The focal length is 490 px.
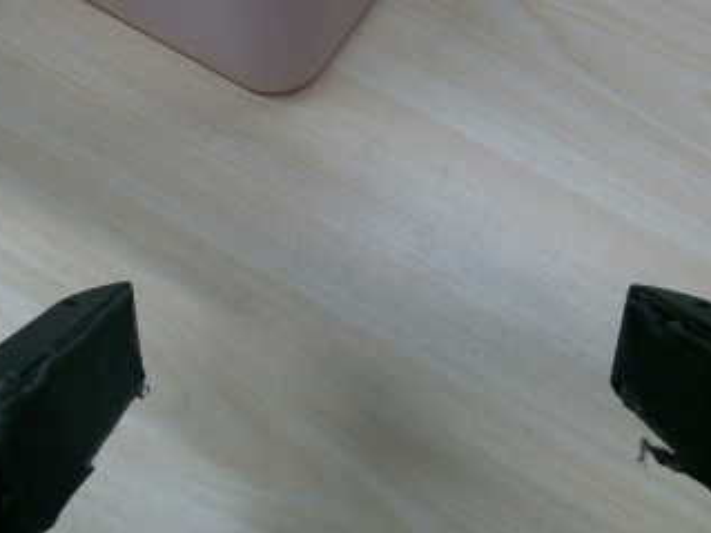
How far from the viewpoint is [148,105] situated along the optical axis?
17.0 cm

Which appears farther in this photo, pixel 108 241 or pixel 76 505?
pixel 108 241

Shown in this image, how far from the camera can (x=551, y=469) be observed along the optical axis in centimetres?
14.8

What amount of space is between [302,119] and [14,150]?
0.100 m

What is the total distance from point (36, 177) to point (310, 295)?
102mm

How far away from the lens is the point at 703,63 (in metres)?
0.197

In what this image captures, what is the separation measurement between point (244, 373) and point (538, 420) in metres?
0.092

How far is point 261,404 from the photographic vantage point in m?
0.145

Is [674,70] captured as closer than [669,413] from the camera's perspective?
No

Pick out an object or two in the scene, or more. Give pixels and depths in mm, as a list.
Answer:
- pink box (250,39): 149 mm

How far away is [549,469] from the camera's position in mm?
147

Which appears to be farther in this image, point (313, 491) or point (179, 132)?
point (179, 132)

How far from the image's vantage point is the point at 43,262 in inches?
5.92

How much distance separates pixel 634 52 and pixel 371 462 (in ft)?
0.606

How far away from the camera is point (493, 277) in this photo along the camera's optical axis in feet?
0.536

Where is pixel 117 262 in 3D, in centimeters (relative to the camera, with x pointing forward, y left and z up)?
(15.3, 7.7, 0.1)

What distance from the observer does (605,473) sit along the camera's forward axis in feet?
0.487

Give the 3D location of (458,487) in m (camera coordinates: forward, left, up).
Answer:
(0.144, -0.030, -0.065)
